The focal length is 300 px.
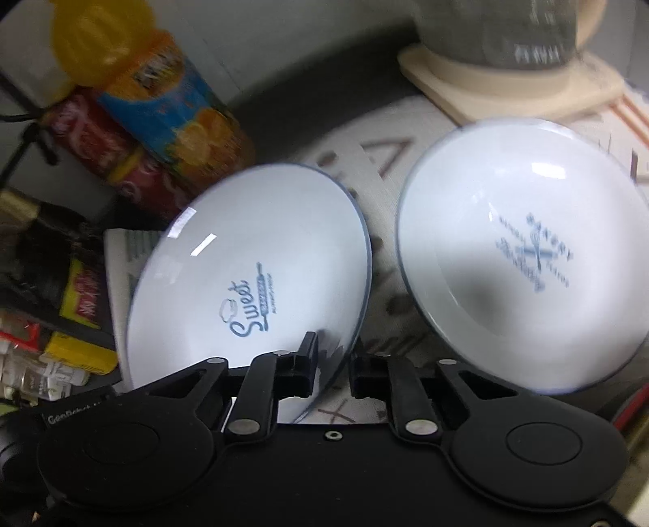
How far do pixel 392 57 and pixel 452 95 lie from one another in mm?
111

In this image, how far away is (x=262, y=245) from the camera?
0.220 meters

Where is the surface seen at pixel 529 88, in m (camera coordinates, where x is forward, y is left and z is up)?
(0.164, -0.149, 0.135)

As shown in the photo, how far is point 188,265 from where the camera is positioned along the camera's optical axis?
0.231m

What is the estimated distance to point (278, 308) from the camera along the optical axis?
0.657 ft

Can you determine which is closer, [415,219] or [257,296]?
[415,219]

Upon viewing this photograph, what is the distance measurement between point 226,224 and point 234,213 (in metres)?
0.011

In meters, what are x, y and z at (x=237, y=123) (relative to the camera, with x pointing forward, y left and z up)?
(0.252, 0.090, 0.136)

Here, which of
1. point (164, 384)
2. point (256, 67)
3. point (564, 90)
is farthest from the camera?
point (256, 67)

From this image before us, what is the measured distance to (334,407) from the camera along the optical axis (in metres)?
0.161

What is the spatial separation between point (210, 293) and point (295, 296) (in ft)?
0.256

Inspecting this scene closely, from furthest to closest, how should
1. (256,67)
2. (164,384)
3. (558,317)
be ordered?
(256,67) → (558,317) → (164,384)

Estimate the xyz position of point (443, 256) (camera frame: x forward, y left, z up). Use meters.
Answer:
(0.167, -0.063, 0.006)

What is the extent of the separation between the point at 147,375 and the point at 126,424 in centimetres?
17.5

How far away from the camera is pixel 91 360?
193 mm

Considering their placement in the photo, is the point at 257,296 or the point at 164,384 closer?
the point at 164,384

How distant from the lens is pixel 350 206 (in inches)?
6.52

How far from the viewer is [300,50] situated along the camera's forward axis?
261 millimetres

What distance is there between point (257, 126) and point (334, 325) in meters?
0.227

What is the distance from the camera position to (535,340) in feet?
0.454

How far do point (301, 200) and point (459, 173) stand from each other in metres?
0.104

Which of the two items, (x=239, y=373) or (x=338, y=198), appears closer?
(x=239, y=373)

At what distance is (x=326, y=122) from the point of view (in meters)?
0.262
